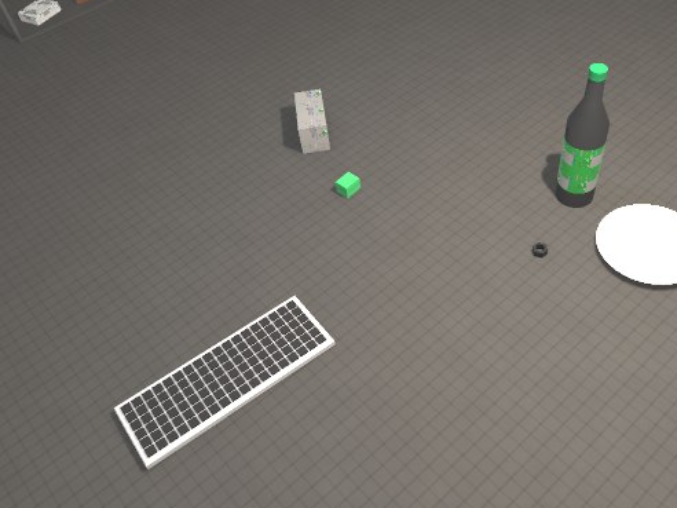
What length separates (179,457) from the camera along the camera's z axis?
110.1cm

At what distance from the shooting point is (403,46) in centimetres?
176.9

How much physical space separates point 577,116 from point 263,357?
0.70m

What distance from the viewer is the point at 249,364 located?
3.863 ft

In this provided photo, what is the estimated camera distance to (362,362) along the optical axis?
3.838 ft

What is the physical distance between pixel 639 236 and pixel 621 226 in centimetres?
3.7

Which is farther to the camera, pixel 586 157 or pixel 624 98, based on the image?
pixel 624 98

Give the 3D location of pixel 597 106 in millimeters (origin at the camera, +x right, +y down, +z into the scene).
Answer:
(455, -258, 1174)

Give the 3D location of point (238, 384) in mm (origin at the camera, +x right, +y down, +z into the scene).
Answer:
(-165, 218, 1154)

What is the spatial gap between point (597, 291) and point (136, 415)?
2.691ft

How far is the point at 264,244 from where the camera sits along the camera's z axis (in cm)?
137.6

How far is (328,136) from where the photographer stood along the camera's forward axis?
1.51 meters

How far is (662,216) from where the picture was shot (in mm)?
1279

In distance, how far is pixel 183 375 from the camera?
3.873 ft

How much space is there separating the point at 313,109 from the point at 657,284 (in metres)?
0.80
